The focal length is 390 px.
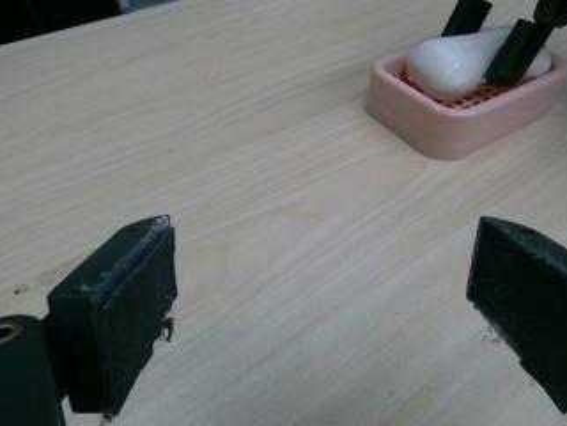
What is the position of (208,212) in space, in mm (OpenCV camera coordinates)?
(-43, -1, 222)

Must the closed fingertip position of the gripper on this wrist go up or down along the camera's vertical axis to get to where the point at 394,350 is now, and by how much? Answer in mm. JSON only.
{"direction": "down", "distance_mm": 52}

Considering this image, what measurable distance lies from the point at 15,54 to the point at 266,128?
26.7 centimetres

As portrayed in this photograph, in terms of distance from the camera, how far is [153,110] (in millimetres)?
291

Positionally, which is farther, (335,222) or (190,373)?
(335,222)

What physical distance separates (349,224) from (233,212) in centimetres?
6.7

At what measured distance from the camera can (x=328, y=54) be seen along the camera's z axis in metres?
0.341

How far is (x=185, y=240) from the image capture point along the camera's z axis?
0.688 feet

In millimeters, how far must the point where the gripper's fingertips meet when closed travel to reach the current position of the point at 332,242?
94

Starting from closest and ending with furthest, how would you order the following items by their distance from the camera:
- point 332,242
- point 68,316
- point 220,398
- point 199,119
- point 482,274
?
point 68,316 < point 482,274 < point 220,398 < point 332,242 < point 199,119

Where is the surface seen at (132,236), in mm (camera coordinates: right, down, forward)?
(-32, 5, 83)

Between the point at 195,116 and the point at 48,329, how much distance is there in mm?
239

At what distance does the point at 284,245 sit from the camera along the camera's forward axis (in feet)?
0.674

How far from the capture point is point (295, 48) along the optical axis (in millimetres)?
349

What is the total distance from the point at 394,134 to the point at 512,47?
85 millimetres

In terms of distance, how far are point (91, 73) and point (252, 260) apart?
244 millimetres

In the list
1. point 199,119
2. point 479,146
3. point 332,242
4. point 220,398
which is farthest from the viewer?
point 199,119

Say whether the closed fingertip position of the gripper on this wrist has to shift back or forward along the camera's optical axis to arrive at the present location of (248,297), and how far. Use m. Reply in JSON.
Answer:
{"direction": "forward", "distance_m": 0.072}

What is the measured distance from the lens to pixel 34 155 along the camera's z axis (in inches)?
10.26

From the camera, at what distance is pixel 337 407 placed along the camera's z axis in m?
0.152

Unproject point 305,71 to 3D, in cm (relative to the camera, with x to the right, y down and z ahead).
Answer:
(1.8, -11.8, 32.1)

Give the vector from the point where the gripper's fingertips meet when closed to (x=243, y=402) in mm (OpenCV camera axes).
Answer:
(-27, 69, 42)

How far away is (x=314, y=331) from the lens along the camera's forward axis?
174mm

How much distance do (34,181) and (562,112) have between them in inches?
14.43

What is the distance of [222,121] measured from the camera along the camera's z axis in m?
0.279

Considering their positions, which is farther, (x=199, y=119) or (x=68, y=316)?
(x=199, y=119)
